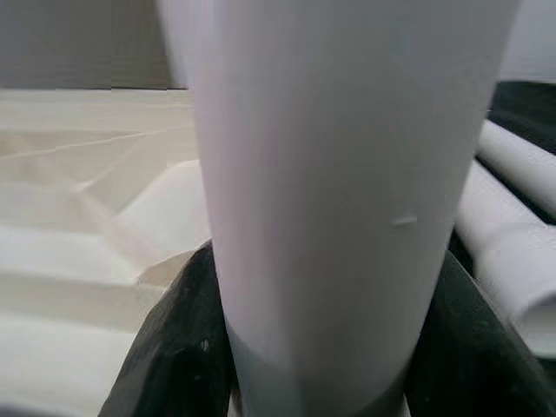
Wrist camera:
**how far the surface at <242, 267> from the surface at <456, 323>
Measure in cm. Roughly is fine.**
4 cm

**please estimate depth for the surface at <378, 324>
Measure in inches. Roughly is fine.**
2 in

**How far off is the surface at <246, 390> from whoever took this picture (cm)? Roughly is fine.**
6 cm

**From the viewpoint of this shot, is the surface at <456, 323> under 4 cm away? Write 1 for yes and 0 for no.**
0

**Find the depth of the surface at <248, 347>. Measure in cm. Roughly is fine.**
6 cm

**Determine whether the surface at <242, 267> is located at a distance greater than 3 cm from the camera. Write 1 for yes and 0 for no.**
1

